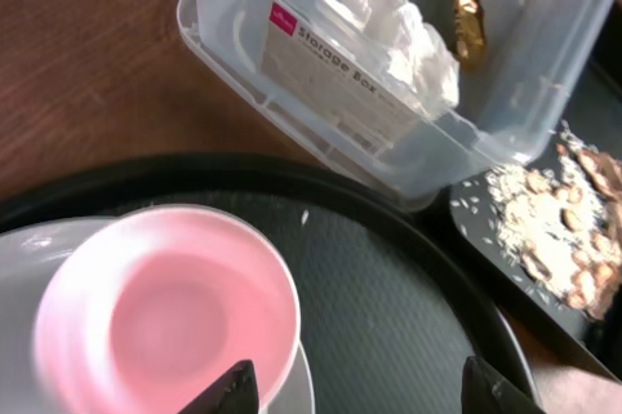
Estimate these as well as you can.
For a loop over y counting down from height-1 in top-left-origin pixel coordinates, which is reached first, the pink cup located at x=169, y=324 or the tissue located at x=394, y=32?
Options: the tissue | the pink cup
the pink cup
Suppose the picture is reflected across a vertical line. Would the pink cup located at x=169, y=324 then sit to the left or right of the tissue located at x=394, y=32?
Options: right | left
right
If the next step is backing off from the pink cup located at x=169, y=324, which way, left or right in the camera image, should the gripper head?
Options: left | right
right
